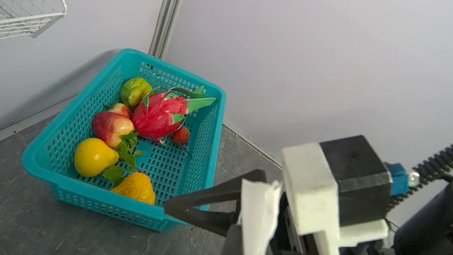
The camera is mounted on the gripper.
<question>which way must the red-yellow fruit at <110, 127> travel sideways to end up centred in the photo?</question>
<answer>right</answer>
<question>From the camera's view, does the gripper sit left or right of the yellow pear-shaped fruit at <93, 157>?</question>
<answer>right</answer>
